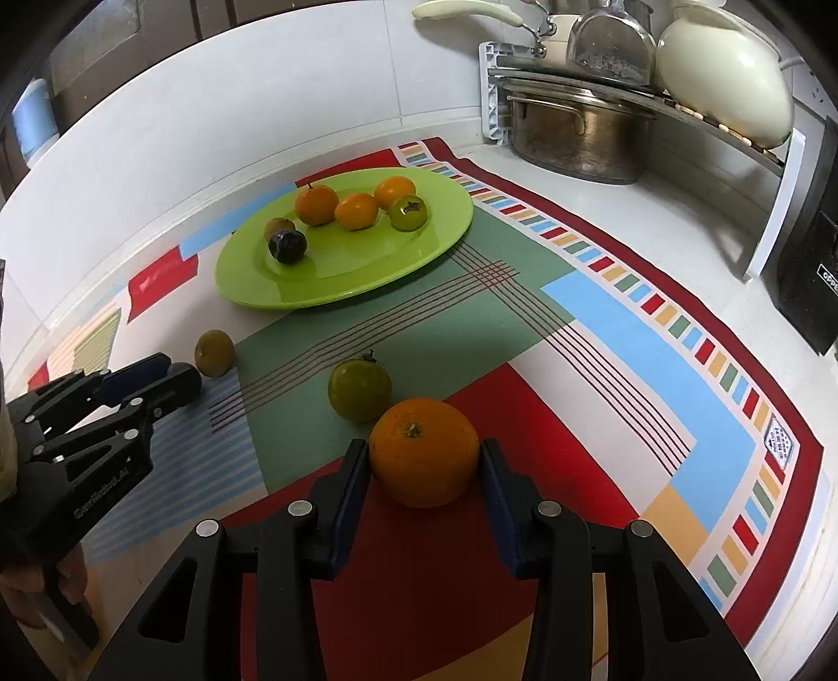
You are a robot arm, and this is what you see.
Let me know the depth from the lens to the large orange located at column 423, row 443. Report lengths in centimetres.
10.4 cm

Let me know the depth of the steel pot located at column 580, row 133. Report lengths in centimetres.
26.3 cm

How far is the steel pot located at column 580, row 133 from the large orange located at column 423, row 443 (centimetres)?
36.7 cm

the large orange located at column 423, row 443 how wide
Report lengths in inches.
1.5 in

